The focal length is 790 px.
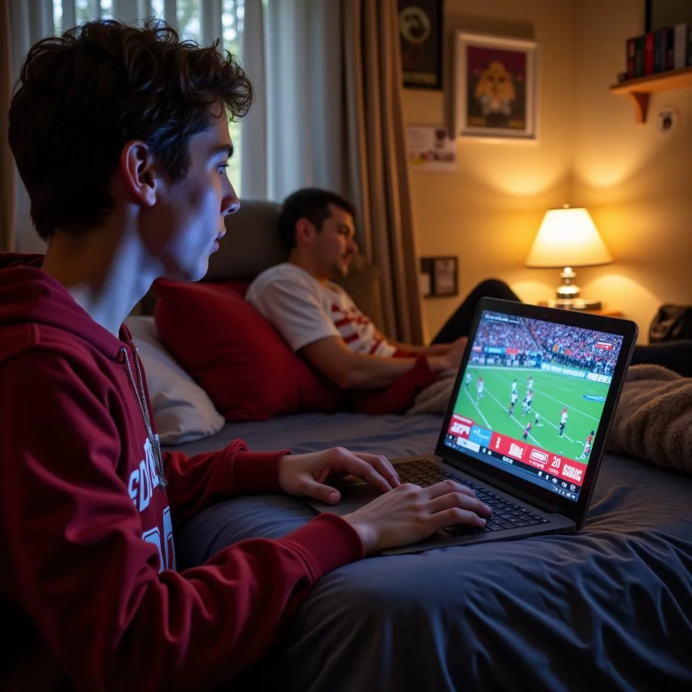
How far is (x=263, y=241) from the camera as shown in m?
2.42

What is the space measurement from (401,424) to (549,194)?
2427mm

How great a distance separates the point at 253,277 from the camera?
2.39 metres

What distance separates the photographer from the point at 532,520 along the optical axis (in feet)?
3.26

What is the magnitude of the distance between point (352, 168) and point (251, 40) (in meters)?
0.59

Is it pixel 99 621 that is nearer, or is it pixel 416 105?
pixel 99 621

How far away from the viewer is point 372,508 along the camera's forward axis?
890mm

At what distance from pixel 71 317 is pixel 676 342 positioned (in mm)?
1628

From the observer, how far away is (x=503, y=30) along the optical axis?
3.56m

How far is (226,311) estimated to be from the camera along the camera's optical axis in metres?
1.99

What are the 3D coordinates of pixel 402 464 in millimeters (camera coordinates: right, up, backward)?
(92, -194, -1283)

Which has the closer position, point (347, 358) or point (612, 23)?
point (347, 358)

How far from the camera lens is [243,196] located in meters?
2.92

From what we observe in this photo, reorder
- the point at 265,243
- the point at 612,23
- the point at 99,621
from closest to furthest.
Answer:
the point at 99,621
the point at 265,243
the point at 612,23

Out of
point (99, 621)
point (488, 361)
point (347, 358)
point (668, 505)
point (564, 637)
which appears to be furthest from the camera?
point (347, 358)

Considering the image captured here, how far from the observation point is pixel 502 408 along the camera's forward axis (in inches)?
47.6

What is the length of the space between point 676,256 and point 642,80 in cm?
74

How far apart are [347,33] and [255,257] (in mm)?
1086

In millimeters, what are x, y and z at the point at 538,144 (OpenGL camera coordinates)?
(924, 966, -3760)

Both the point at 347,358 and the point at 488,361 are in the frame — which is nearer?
the point at 488,361

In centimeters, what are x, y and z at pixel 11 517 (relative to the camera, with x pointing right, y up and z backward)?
(-28, -14, -65)

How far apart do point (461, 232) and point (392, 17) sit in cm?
100

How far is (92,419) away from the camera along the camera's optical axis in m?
0.71
